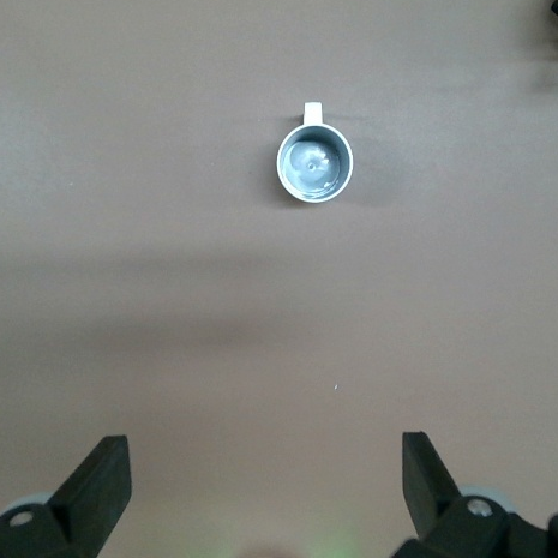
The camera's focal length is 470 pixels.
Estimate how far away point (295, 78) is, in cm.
57.6
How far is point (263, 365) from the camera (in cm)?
63.9
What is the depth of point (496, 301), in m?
0.623
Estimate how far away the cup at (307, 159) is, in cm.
56.2
